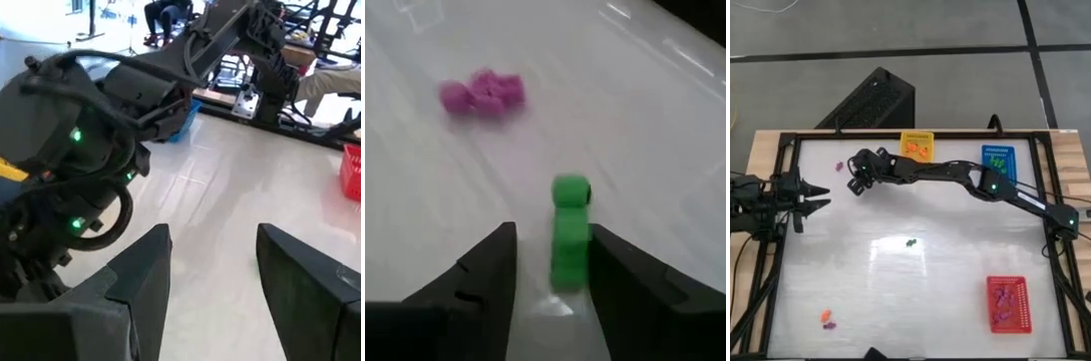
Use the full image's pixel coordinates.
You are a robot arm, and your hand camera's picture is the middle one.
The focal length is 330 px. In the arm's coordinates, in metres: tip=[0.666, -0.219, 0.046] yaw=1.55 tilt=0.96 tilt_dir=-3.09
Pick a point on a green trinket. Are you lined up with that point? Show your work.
Green trinket: at (570, 230)
Spot straight below the gripper: (551, 238)
Error right in the picture ≈ 0.006 m
Error up in the picture ≈ 0.002 m
Picture right, in the arm's axes = (cos(yaw), sin(yaw)) = (cos(1.55), sin(1.55)) = (0.021, 1.000)
Picture up, in the arm's axes = (-sin(yaw), cos(yaw)) = (-1.000, 0.021)
Move = error right × picture right + error up × picture up = 0.006 × (0.021, 1.000) + 0.002 × (-1.000, 0.021) = (-0.002, 0.006) m
New position = tip + move = (0.666, -0.219) + (-0.002, 0.006) = (0.664, -0.213) m
Length of the move = √((-0.002)² + 0.006²) = 0.006 m
Lined up (within 0.02 m)? 0.006 < 0.02, so yes
